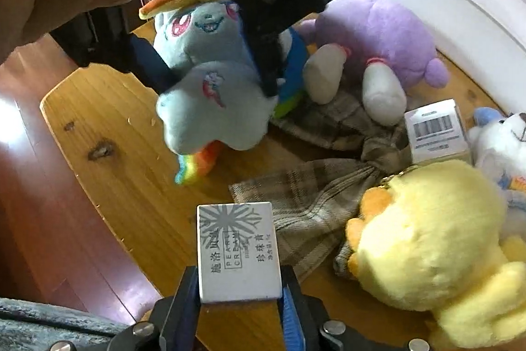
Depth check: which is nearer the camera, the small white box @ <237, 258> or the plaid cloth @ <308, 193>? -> the small white box
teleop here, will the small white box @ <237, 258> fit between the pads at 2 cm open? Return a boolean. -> false
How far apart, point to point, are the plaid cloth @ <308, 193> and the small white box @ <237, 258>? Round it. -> ~11 cm
